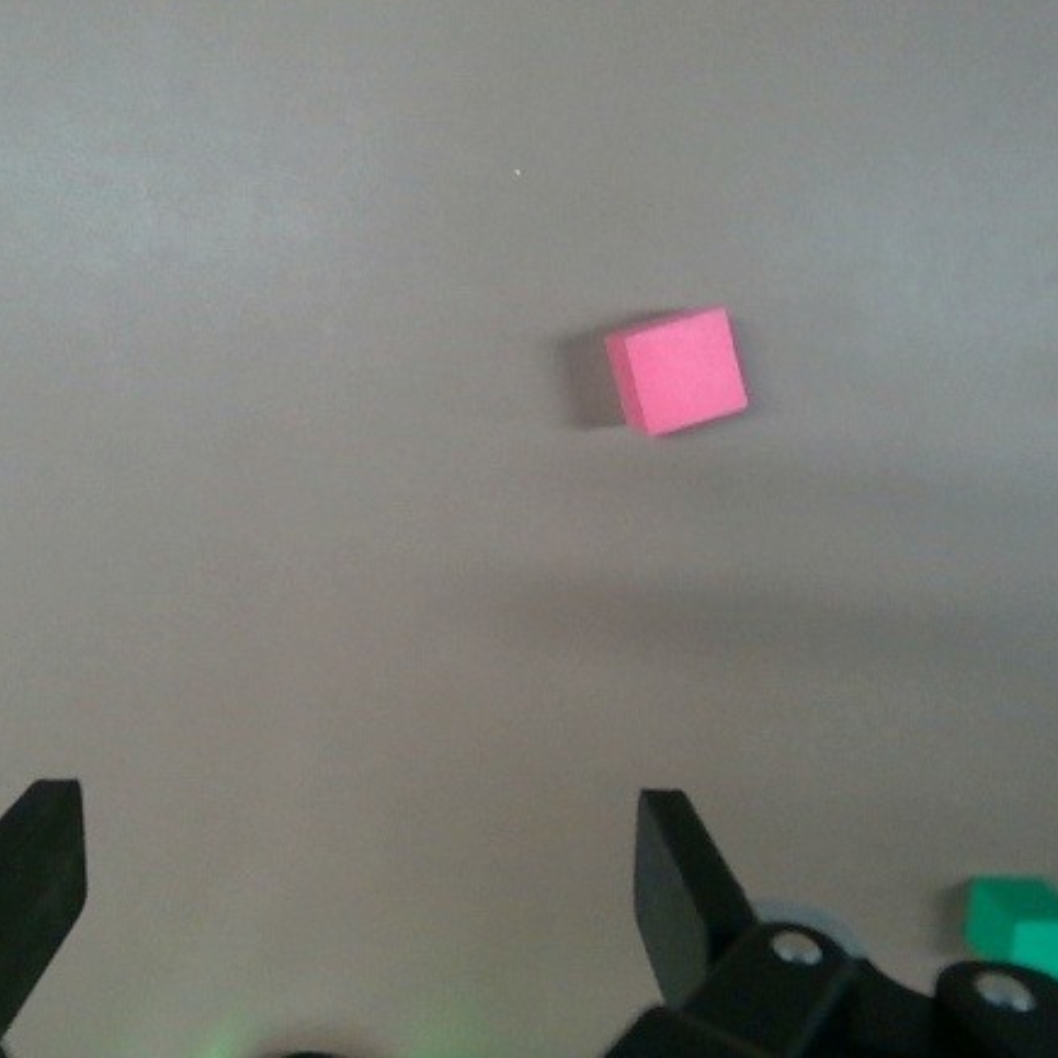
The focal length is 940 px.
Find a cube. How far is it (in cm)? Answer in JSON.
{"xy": [673, 365], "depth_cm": 53.4}
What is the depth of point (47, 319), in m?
0.59
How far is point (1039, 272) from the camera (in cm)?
57.9
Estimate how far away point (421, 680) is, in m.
0.63
